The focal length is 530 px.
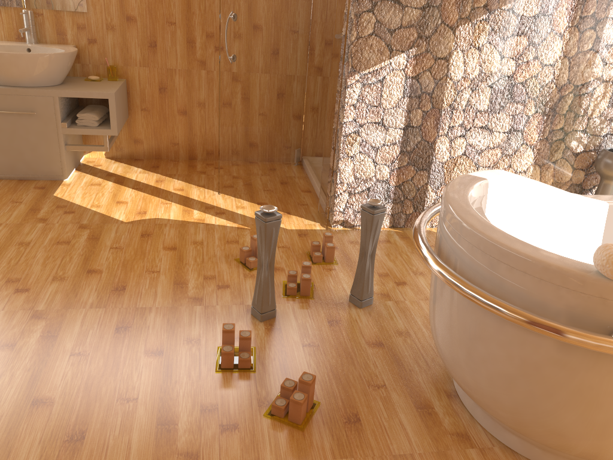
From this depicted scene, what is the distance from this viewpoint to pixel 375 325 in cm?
219

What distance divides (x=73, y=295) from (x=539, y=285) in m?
1.80

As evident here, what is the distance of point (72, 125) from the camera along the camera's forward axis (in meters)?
3.34

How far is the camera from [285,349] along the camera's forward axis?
6.55ft

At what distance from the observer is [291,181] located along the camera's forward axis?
3721 mm

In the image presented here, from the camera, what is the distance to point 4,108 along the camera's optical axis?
3.17 metres

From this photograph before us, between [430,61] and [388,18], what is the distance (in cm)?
31

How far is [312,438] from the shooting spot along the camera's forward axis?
1.61 meters

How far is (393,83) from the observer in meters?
2.72

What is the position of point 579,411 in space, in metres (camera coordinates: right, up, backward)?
(0.70, -0.46, -1.36)

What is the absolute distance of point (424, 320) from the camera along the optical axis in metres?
2.25

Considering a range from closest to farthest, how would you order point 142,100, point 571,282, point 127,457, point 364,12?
point 571,282 → point 127,457 → point 364,12 → point 142,100

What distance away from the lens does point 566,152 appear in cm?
305

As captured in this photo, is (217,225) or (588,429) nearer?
(588,429)

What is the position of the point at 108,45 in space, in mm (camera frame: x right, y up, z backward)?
(-1333, 1241, -3566)

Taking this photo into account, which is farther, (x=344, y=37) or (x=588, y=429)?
(x=344, y=37)

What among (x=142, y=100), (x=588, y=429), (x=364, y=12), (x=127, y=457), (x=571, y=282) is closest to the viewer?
(x=571, y=282)

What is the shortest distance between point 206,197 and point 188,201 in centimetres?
13

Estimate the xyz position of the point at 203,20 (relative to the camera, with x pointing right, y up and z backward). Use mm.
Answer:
(-699, 1417, -3596)

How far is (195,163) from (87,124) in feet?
2.72

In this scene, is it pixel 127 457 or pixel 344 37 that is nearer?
pixel 127 457

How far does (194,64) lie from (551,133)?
2.36 m

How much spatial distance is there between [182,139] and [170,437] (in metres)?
2.71
